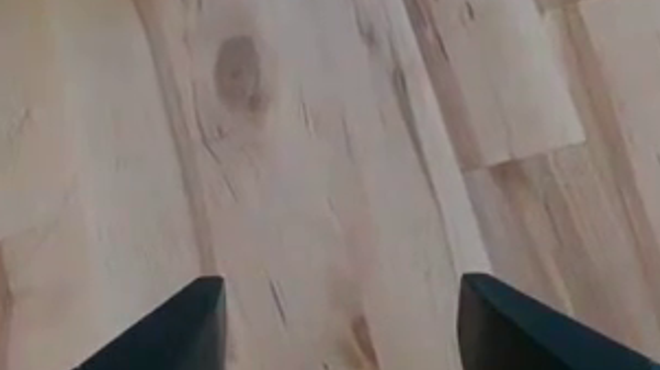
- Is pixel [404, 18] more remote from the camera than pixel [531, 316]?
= yes
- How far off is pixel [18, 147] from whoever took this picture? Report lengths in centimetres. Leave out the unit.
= 25.9
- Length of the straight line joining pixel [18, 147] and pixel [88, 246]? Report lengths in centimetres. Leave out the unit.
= 4.9
